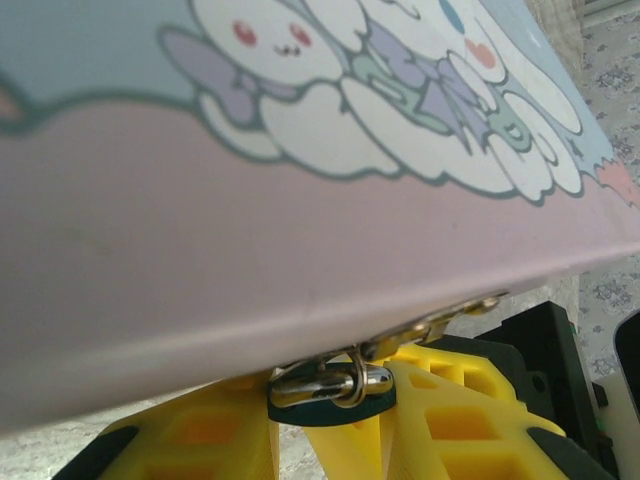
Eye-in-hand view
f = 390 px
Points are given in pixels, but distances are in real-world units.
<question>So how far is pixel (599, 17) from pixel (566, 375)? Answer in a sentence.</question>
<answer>The vector from pixel (599, 17) to pixel (566, 375) has a length of 76.1 centimeters.</answer>
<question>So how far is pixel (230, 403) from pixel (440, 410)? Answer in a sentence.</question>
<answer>The vector from pixel (230, 403) to pixel (440, 410) has a length of 3.8 centimeters.</answer>
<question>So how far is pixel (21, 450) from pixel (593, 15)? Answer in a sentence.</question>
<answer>The vector from pixel (21, 450) to pixel (593, 15) has a length of 87.4 centimeters.</answer>
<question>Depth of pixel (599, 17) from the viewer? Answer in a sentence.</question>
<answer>Pixel (599, 17) is at a depth of 64.7 centimeters.</answer>
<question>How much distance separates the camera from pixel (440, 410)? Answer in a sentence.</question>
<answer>The camera is separated from pixel (440, 410) by 7.0 centimeters.</answer>
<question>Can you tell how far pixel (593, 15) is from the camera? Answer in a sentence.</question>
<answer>Relative to the camera, pixel (593, 15) sits at a depth of 64.8 centimeters.</answer>
